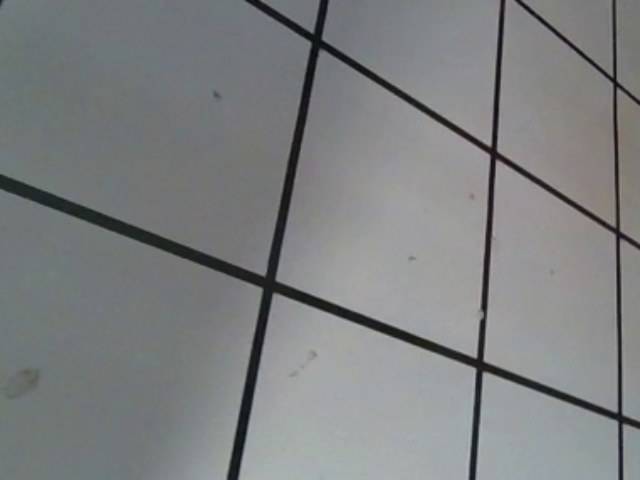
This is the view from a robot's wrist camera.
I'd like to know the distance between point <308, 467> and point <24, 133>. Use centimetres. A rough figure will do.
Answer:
That's roughly 13 cm.
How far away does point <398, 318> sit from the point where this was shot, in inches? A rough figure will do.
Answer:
About 10 in.
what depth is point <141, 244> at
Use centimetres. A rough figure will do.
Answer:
19 cm, roughly.
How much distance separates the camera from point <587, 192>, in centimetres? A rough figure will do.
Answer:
The camera is 34 cm from point <587, 192>.
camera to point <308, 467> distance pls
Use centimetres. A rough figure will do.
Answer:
The depth is 20 cm.
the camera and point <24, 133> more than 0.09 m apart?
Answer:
Yes
